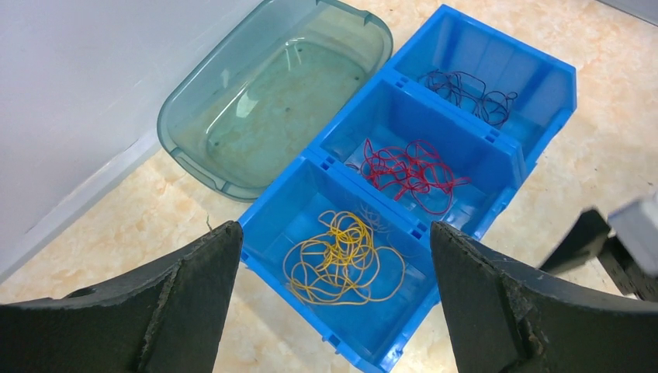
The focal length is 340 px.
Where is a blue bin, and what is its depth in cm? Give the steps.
Pixel: (455, 44)
Edges: (421, 28), (559, 128)
Apparent size = √((559 − 421)² + (128 − 28)²) = 170 px
Actual size ≈ 24.0 cm
Distance = focal length × actual size ÷ apparent size = 340 × 24.0 ÷ 170 = 48.0 cm
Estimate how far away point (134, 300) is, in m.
0.07
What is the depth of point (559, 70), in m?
0.44
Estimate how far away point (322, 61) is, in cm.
61.6
